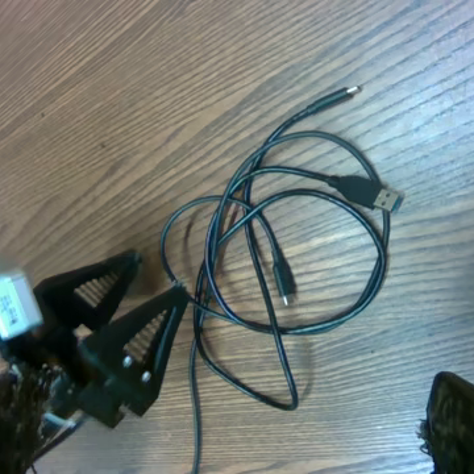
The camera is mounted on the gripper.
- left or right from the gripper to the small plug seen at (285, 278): right
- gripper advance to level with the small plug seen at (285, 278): 19.9 cm
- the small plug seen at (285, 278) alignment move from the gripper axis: right 3.1 cm, down 8.7 cm
